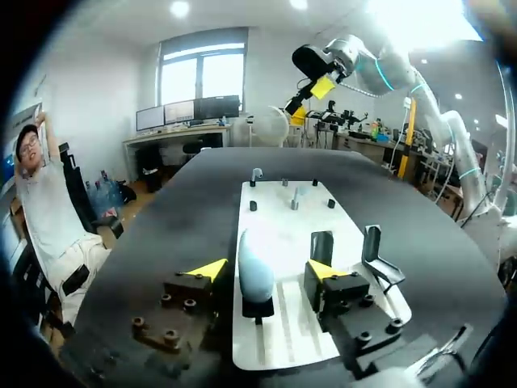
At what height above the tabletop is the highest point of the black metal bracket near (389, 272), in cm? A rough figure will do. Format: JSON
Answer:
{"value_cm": 4}
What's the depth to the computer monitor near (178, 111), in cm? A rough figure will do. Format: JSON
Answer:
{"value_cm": 200}
